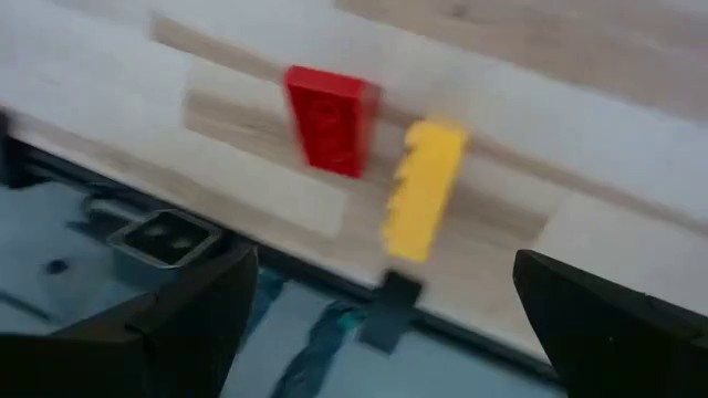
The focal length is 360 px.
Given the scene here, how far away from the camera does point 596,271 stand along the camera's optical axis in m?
0.184

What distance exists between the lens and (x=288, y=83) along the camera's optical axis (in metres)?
0.140

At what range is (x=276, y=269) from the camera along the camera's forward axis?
0.235 meters

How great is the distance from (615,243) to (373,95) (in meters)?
0.141

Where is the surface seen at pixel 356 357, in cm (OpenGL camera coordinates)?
(0.2, -10.7, -24.3)

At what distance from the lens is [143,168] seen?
23.5 cm

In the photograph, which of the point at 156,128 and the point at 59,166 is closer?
the point at 156,128

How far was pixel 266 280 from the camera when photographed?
9.45 inches

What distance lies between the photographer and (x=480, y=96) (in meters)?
0.169

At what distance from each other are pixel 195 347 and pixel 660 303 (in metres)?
0.093

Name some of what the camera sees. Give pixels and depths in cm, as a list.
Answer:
- red brick (330,119): 15.3 cm
- yellow brick (426,189): 15.8 cm

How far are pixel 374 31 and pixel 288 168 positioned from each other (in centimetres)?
8.7

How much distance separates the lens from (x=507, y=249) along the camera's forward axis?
0.192 metres

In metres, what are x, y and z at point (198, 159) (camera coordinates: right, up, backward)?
(-0.096, 0.025, -0.222)

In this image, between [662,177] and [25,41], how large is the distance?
362 millimetres

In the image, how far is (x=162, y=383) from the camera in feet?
0.205

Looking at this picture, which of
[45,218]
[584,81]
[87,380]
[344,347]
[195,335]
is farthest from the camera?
[45,218]

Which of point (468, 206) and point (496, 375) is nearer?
point (468, 206)
